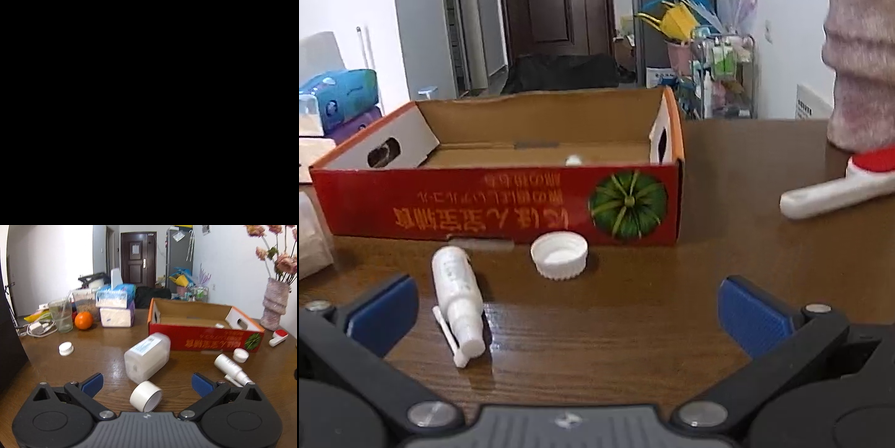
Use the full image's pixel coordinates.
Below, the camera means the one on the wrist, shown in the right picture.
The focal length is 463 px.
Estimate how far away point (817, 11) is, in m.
1.204
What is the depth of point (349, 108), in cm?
55.6
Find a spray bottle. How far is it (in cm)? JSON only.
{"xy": [459, 294], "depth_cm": 28.0}
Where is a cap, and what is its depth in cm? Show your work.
Pixel: (558, 254)
Opposite edges: (529, 256), (588, 256)
Apparent size = 588 − 529 = 59 px
True size ≈ 4.3 cm
Distance from the camera = focal length × true size ÷ apparent size = 463 × 4.3 ÷ 59 = 33.7 cm
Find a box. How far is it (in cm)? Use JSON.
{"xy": [499, 211], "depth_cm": 36.7}
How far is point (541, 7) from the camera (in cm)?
472.1
